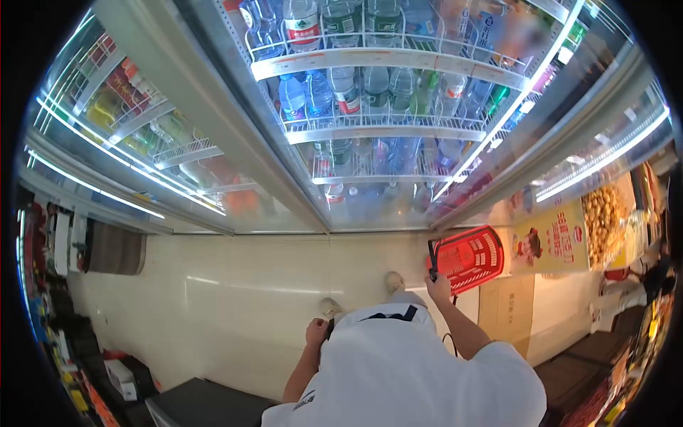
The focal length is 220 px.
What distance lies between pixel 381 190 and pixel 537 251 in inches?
45.59

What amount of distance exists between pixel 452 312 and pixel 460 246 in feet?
3.188

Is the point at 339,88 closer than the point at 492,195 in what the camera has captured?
Yes

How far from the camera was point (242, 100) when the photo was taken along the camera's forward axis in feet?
0.970

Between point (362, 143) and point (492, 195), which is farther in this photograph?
point (362, 143)

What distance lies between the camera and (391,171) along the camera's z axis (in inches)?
36.95

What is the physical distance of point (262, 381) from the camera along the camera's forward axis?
1.269 meters

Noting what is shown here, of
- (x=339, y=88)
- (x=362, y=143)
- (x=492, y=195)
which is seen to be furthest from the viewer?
(x=362, y=143)

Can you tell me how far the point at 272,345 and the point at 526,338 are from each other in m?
2.299

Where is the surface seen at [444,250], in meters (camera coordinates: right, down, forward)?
(0.662, 0.232, 1.417)

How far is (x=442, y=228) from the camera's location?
1.220 meters

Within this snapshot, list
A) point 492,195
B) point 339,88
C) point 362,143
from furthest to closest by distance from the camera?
point 362,143
point 492,195
point 339,88

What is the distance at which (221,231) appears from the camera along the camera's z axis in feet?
4.639

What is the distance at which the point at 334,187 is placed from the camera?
109.0 centimetres

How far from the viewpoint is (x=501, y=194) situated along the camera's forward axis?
2.111 ft

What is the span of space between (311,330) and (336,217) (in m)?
0.717

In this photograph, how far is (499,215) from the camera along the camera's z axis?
1.476 m

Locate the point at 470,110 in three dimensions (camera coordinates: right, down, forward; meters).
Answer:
(0.372, -0.328, 0.539)

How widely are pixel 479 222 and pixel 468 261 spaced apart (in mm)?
437

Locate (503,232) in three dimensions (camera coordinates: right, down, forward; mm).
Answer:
(1237, 122, 1439)

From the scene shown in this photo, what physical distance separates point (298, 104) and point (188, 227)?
1468 mm

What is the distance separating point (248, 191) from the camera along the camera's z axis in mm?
1105
